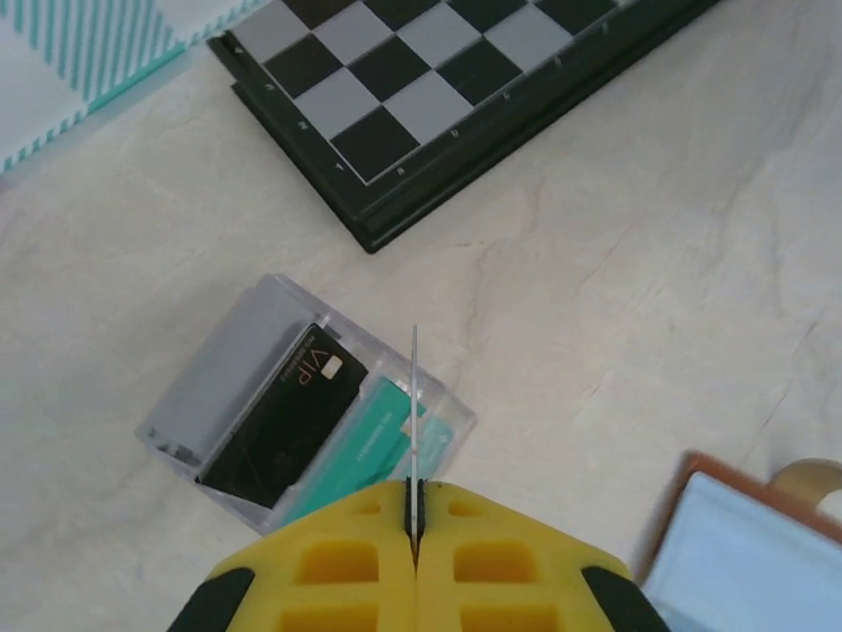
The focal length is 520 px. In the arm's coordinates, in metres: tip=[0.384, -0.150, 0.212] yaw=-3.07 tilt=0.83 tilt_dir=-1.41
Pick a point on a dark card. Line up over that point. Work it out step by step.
Dark card: pixel (313, 385)
Spot straight below the gripper: (451, 517)
Offset right in the picture ≈ -0.063 m
Offset up in the picture ≈ 0.061 m
Picture right, in the arm's axes = (cos(yaw), sin(yaw)) = (cos(-3.07), sin(-3.07)) = (-0.997, -0.072)
Picture up, in the arm's axes = (-sin(yaw), cos(yaw)) = (0.072, -0.997)
Move = offset right · picture right + offset up · picture up = -0.063 · (-0.997, -0.072) + 0.061 · (0.072, -0.997) = (0.067, -0.056) m
Goal = tip + move = (0.384, -0.150) + (0.067, -0.056) = (0.451, -0.206) m
Length of the move = √(0.067² + (-0.056)²) = 0.087 m
Lined up to begin with (within 0.02 m)? 0.087 ≥ 0.02, so no
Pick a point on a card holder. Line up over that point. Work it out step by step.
Card holder: pixel (279, 420)
Spot straight below the gripper: (451, 517)
Offset right in the picture ≈ -0.076 m
Offset up in the picture ≈ 0.044 m
Picture right, in the arm's axes = (cos(yaw), sin(yaw)) = (cos(-3.07), sin(-3.07)) = (-0.997, -0.072)
Picture up, in the arm's axes = (-sin(yaw), cos(yaw)) = (0.072, -0.997)
Move = offset right · picture right + offset up · picture up = -0.076 · (-0.997, -0.072) + 0.044 · (0.072, -0.997) = (0.079, -0.038) m
Goal = tip + move = (0.384, -0.150) + (0.079, -0.038) = (0.463, -0.188) m
Length of the move = √(0.079² + (-0.038)²) = 0.088 m
Lined up to begin with (within 0.02 m)? 0.088 ≥ 0.02, so no
